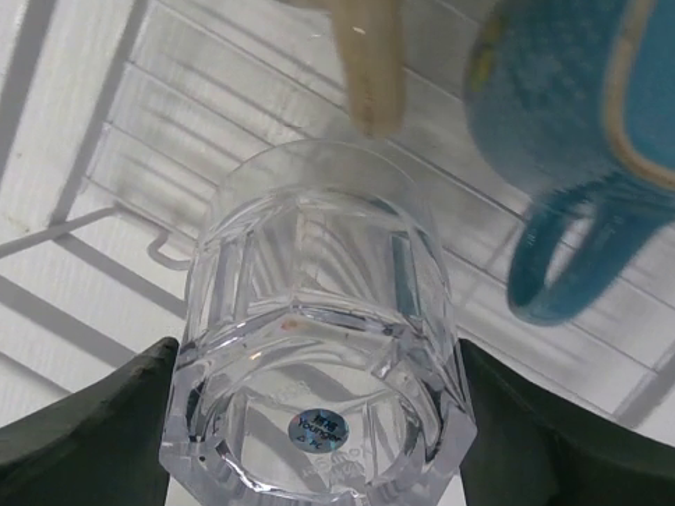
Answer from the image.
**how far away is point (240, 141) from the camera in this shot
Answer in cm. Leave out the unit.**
26.4

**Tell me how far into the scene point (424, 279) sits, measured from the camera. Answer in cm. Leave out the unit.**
12.9

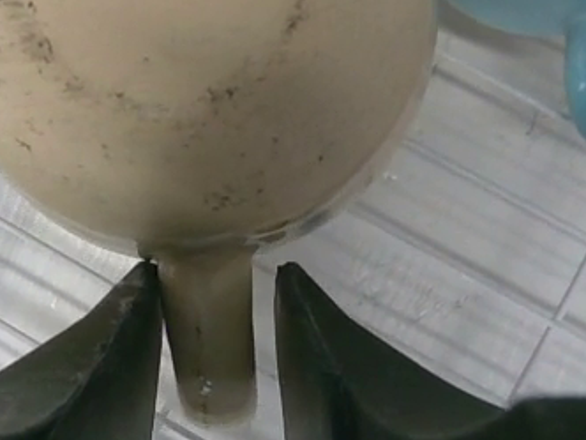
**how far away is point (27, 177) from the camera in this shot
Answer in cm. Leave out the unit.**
11.6

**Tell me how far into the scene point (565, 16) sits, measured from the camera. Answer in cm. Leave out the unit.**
16.4

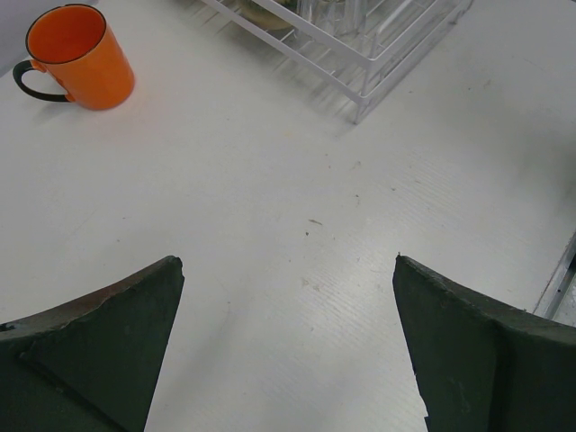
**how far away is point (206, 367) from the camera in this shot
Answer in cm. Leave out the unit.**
34.4

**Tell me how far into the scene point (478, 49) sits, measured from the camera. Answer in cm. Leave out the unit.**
46.8

